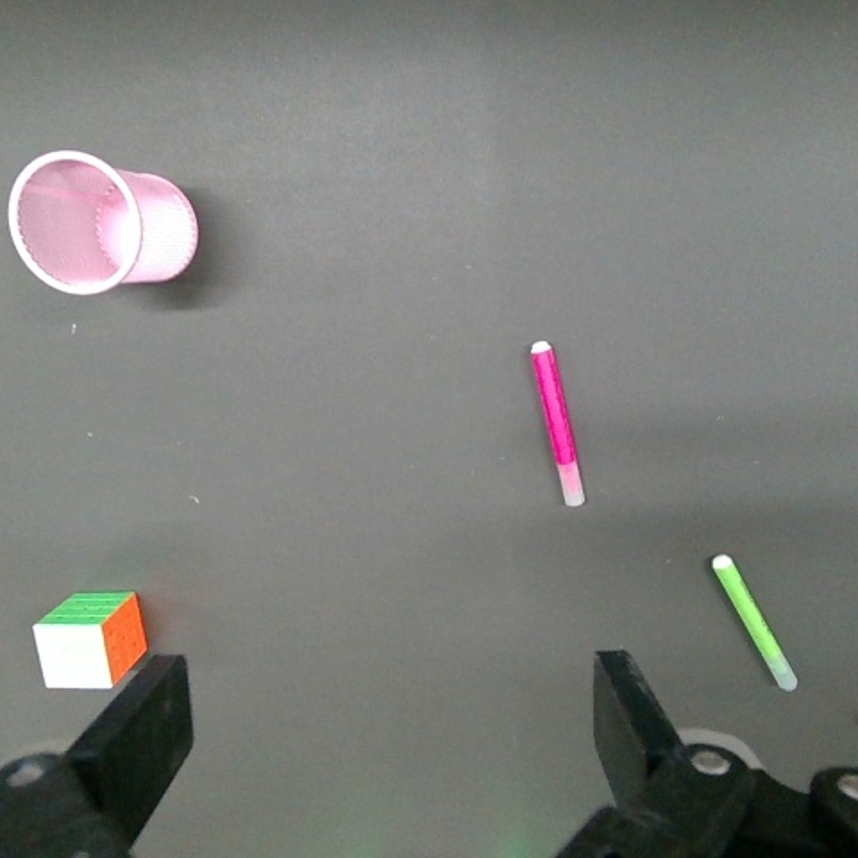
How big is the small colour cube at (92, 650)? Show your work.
True size ≈ 8.5 cm
Edge pixels: (83, 594), (99, 689)
Size in pixels = √((99 - 83)² + (689 - 594)²) = 96 px
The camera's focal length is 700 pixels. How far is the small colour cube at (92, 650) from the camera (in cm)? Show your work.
Distance = focal length · true size / size in pixels = 700 · 8.5 / 96 = 62.0 cm
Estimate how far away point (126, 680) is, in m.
0.641
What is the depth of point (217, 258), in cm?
53.8
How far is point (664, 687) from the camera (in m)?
0.595
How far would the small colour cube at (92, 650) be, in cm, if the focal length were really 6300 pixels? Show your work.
Distance = focal length · true size / size in pixels = 6300 · 8.5 / 96 = 557.8 cm
